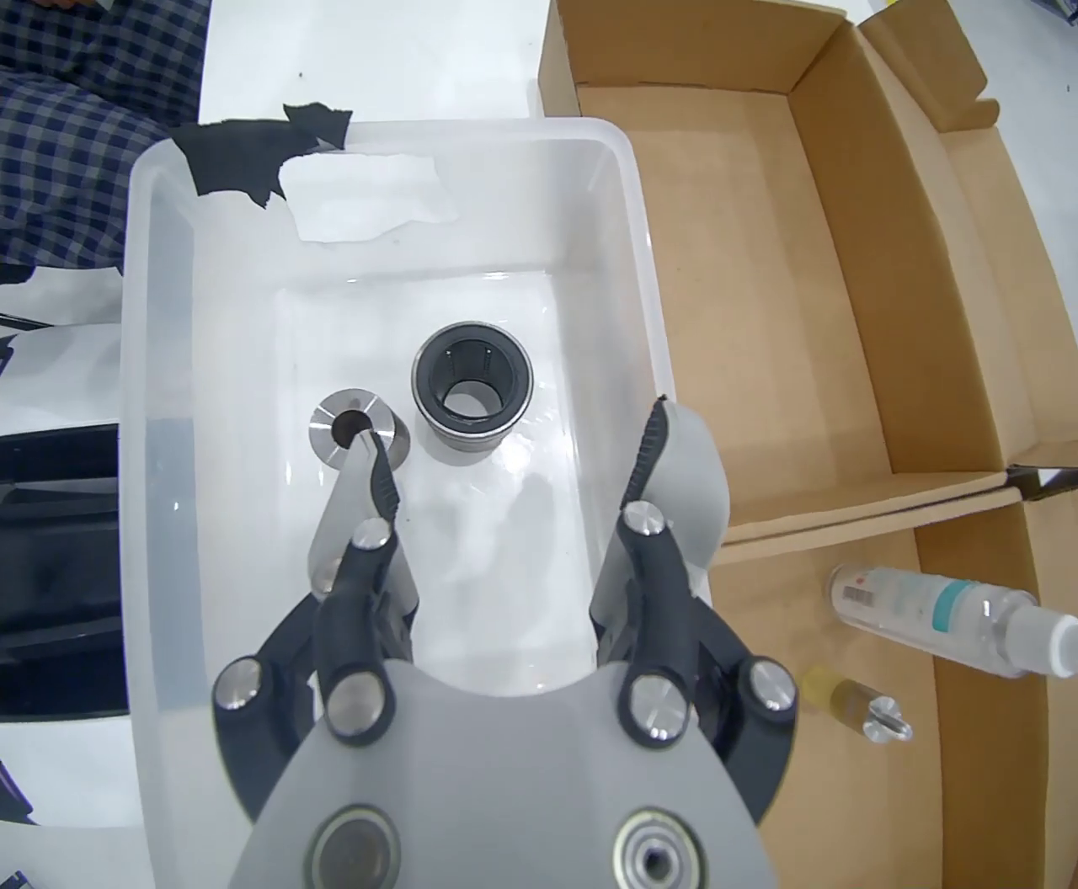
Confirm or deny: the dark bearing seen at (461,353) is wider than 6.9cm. No
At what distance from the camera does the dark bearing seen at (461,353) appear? Approximately 18.2cm
